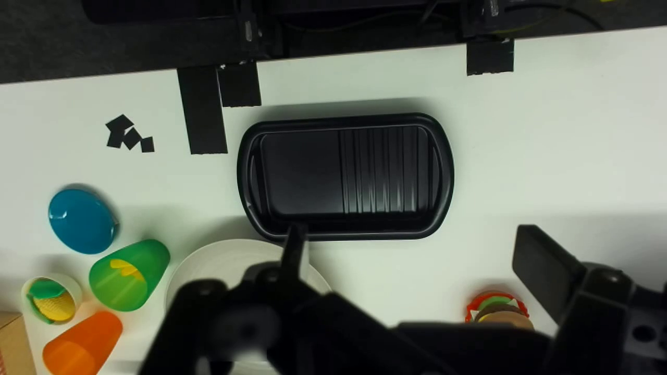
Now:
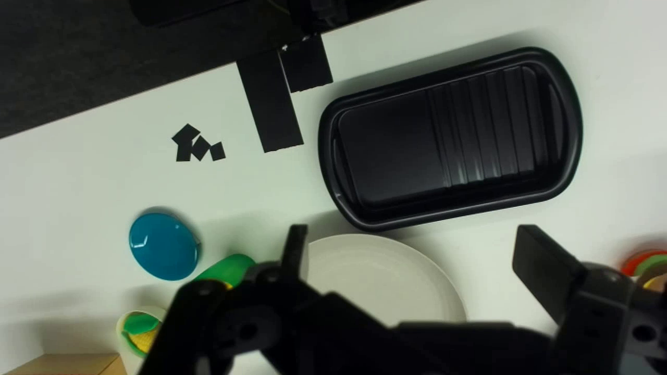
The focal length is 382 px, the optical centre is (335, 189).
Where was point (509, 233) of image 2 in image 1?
[390, 259]
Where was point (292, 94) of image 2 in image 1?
[223, 108]
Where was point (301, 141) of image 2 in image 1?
[225, 151]
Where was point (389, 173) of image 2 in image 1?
[298, 193]
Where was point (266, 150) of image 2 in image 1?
[192, 152]
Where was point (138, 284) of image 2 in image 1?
[51, 252]
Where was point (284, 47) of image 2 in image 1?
[222, 66]
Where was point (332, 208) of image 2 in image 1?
[243, 214]
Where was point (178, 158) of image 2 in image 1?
[109, 144]
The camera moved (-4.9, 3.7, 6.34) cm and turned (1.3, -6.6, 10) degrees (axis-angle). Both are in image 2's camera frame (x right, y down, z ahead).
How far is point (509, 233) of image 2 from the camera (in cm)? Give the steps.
Match in image 1: (390, 259)
Lens distortion: small
Corrected for the turn = (390, 259) rotated by (-1.3, 6.6, -10) degrees = (449, 255)
Shift in x = 449 − 509 = -60 px
Pixels from centre = 449 − 335 = 114 px
Depth = (focal length × move right − pixels from centre × move ahead) / shift = (382 × (-4.9) − 114 × 6.34) / (-60) = (-1871.8 − 722.76) / (-60) = -2594.56 / (-60) = 43.2 cm
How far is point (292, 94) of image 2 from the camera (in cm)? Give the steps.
Match in image 1: (223, 108)
Lens distortion: small
Corrected for the turn = (223, 108) rotated by (-1.3, 6.6, -10) degrees = (258, 135)
Shift in y = 135 − 94 = 41 px
Pixels from centre = 135 − 189 = -54 px
Depth = (focal length × move down − pixels from centre × move ahead) / shift = (382 × 3.7 − (-54) × 6.34) / 41 = (1413.4 − (-342.36)) / 41 = 1755.76 / 41 = 42.8 cm
